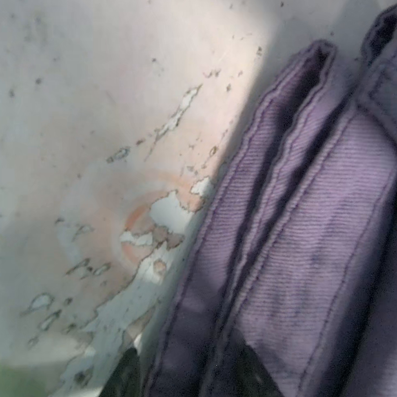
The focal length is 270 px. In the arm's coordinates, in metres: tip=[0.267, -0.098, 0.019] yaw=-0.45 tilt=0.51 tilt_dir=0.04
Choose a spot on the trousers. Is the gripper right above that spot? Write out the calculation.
Trousers: pixel (358, 230)
Where the gripper would land: (191, 343)
Offset right in the picture ≈ 0.059 m
Offset up in the picture ≈ 0.033 m
Picture right, in the arm's axes = (cos(yaw), sin(yaw)) = (cos(-0.45), sin(-0.45)) = (0.900, -0.435)
Picture up, in the arm's axes = (-sin(yaw), cos(yaw)) = (0.435, 0.900)
Move = offset right × picture right + offset up × picture up = 0.059 × (0.900, -0.435) + 0.033 × (0.435, 0.900) = (0.067, 0.004) m
Goal = tip + move = (0.267, -0.098) + (0.067, 0.004) = (0.334, -0.094) m
Distance to move = √(0.067² + 0.004²) = 0.067 m
Lined up (within 0.02 m)? 0.067 ≥ 0.02, so no
